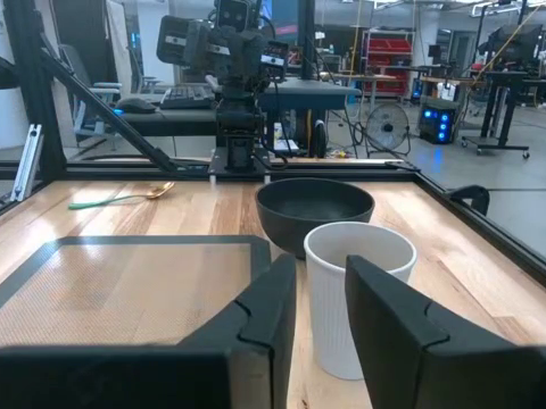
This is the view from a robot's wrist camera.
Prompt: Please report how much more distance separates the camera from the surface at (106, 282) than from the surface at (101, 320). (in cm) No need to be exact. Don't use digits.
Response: six centimetres

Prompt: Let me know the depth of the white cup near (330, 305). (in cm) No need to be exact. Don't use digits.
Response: twenty-six centimetres

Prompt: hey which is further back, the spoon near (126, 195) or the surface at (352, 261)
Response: the spoon near (126, 195)

